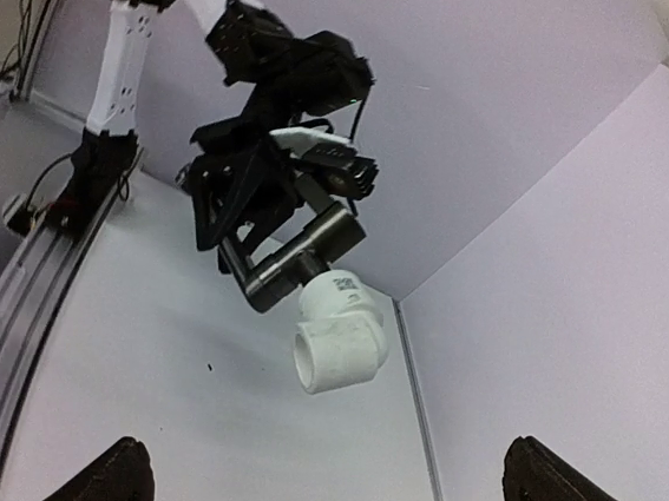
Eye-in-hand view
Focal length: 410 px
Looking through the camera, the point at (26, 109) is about 24.8in away.
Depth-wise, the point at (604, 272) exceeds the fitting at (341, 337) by 18.1in.
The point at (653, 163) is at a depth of 24.5in.
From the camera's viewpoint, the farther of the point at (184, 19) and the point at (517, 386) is the point at (517, 386).
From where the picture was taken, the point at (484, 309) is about 33.7in away.
